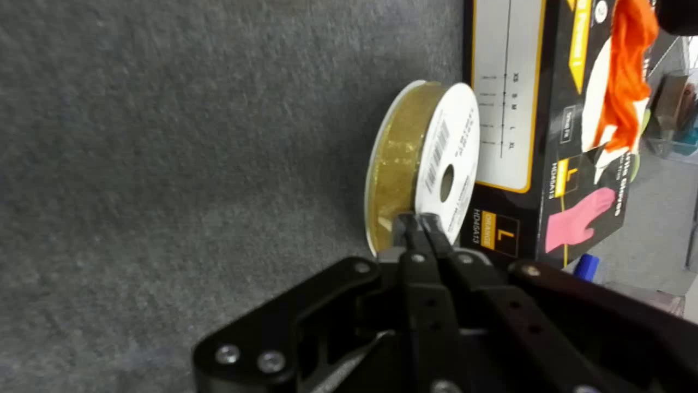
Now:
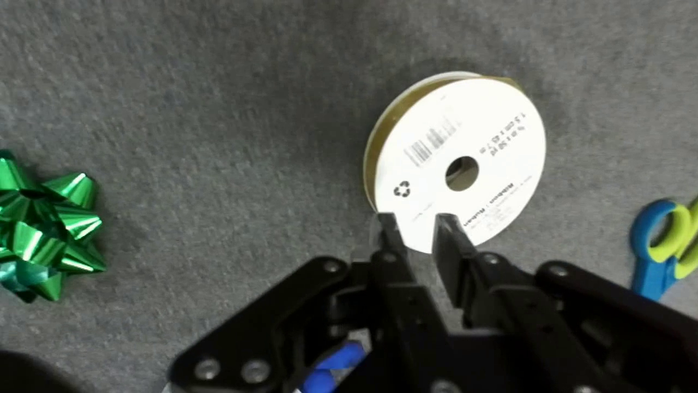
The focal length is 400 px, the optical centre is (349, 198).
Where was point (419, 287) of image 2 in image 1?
on the gripper
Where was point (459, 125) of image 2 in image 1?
moved
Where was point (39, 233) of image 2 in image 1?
out of view
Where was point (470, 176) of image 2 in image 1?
moved
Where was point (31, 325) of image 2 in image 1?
out of view
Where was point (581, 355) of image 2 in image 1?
on the gripper
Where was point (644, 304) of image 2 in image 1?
on the gripper
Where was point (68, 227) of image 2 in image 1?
out of view
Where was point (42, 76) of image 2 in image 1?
out of view
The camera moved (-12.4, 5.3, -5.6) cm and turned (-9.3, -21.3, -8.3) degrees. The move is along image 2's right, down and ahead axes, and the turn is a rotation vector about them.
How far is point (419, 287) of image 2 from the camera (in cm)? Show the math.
Match in image 1: it moves with the camera, so can't triangulate
Estimated depth ≈ 10.3 cm
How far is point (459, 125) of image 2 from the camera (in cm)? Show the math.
Match in image 1: it moved, so can't triangulate
Estimated depth ≈ 18.2 cm
